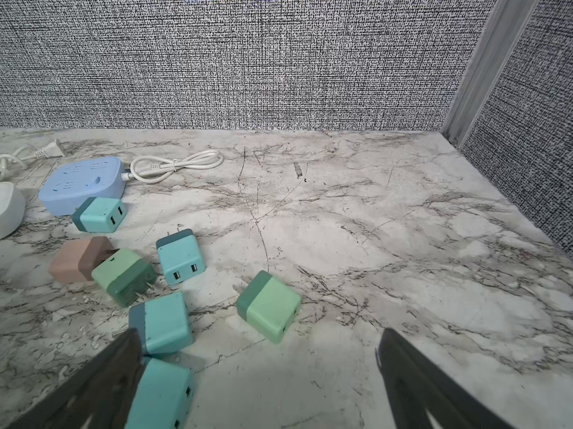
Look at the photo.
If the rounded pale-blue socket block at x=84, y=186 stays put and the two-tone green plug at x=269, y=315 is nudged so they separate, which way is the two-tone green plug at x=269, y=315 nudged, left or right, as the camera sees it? Right
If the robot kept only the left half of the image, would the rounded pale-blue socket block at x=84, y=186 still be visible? Yes
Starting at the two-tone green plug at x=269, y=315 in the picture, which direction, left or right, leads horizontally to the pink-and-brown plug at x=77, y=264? Left
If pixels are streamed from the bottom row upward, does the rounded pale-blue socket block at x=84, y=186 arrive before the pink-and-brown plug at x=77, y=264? No
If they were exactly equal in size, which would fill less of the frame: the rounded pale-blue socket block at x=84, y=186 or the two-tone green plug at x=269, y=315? The rounded pale-blue socket block
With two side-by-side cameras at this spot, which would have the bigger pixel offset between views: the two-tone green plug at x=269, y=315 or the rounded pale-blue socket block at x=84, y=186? The two-tone green plug
